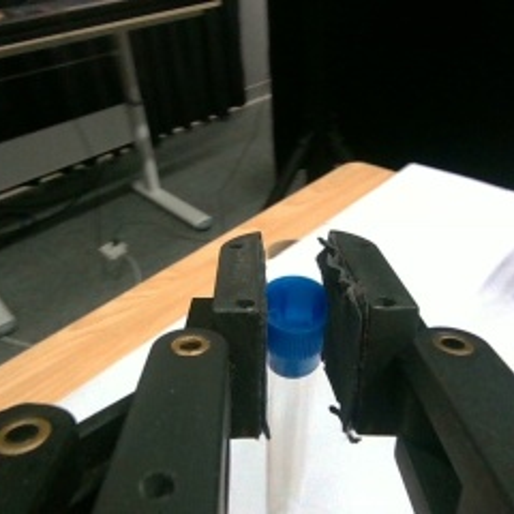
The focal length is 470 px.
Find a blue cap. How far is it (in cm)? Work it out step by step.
Pixel: (296, 294)
Endpoints: (296, 277), (296, 375)
Apparent size = 375 - 277 = 98 px
True size ≈ 2.0 cm
Depth = focal length × true size / apparent size = 470 × 2.0 / 98 = 9.6 cm
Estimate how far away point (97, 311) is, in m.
0.475
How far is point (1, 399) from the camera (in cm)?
39.1
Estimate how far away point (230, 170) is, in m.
2.091
